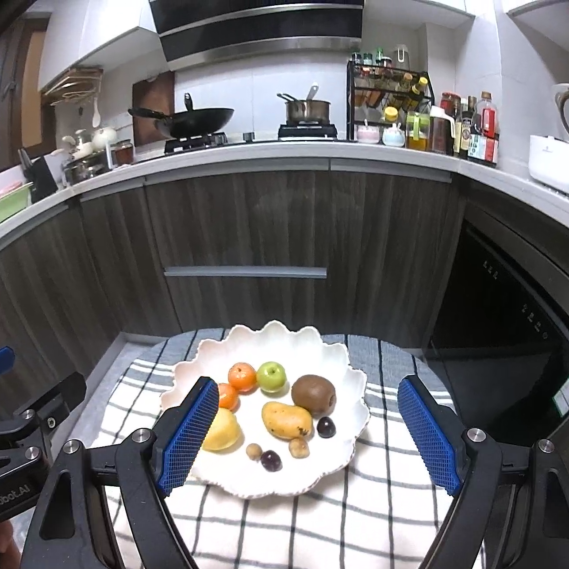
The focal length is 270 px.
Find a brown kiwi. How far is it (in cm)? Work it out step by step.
Pixel: (312, 392)
Edges: (295, 382), (334, 405)
Apparent span = √((334 - 295)² + (405 - 382)²) = 45 px
Physical span ≈ 6.3 cm
Distance from the camera = focal length × physical span / apparent span = 270 × 6.3 / 45 = 37.8 cm
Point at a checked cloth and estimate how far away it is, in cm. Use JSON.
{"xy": [373, 518], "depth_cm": 25.0}
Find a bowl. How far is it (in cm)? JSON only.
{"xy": [302, 352], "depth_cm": 44.0}
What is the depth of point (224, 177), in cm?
70.3
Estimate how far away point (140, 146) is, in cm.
107.7
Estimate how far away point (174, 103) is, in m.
0.971
